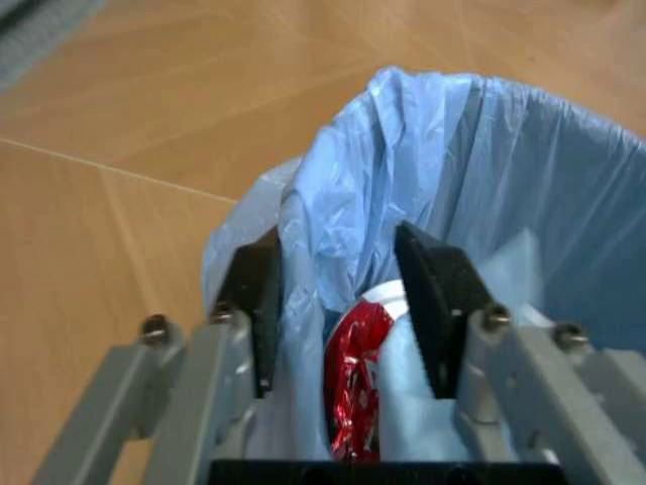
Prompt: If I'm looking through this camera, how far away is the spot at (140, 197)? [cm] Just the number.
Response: 45.5

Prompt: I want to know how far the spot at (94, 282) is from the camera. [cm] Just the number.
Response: 38.6

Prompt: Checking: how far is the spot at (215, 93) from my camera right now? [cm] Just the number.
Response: 59.0

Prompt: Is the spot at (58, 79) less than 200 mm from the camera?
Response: no

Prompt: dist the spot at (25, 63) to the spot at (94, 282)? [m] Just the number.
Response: 0.373

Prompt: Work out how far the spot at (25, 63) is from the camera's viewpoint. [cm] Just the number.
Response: 53.6

